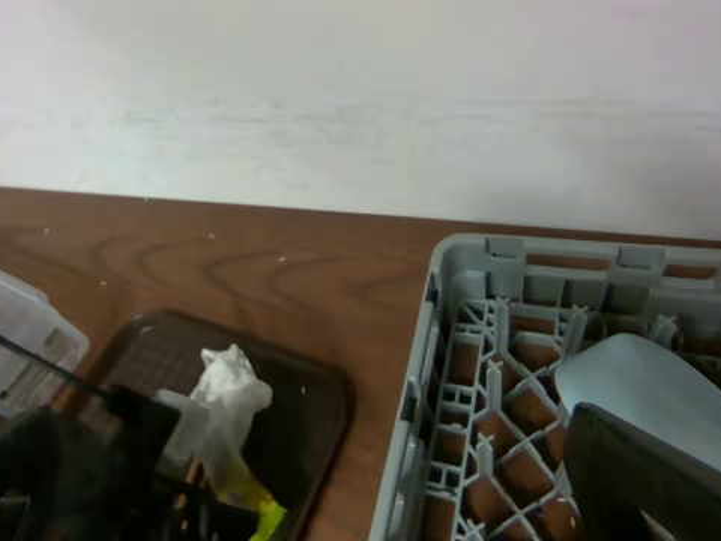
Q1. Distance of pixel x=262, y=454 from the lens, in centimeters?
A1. 44.2 cm

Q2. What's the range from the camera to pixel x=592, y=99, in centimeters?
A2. 39.2 cm

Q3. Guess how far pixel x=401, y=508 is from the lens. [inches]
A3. 13.0 in

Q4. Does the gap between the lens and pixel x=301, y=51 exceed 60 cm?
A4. nope

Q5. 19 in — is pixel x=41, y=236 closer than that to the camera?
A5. nope

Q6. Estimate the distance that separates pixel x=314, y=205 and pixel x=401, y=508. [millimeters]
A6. 375 mm

